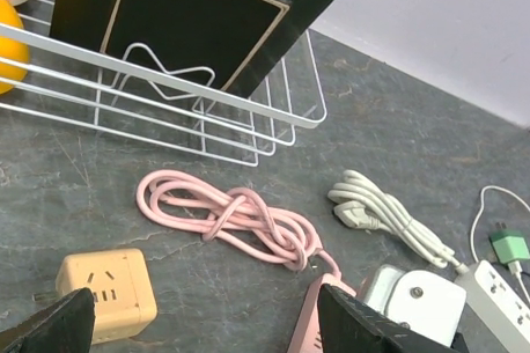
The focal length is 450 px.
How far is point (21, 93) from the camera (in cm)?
41.7
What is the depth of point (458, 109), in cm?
78.9
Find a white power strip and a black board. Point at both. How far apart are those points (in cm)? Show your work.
White power strip: pixel (510, 317), depth ≈ 54.3 cm
Black board: pixel (182, 12), depth ≈ 35.1 cm
Difference across the image ≈ 47.2 cm
Depth difference = 54.3 − 35.1 = 19.2 cm
Total distance = √(difference across the image² + depth difference²) = √(47.2² + 19.2²) = 51.0 cm
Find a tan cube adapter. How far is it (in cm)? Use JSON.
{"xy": [105, 294], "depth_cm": 31.1}
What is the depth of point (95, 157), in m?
0.423
